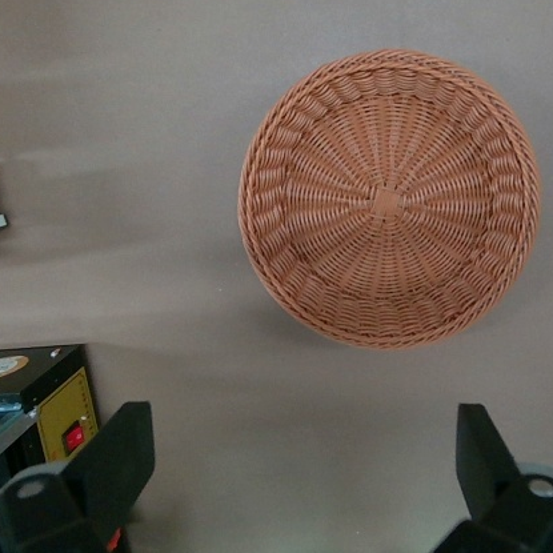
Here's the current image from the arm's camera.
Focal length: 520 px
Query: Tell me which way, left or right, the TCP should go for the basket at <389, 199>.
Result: right
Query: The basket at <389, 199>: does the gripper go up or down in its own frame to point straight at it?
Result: Up
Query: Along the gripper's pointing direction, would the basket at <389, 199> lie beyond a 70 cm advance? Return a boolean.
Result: False
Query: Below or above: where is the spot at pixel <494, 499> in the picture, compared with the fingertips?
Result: Below
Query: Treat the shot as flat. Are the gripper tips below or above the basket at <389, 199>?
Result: Below
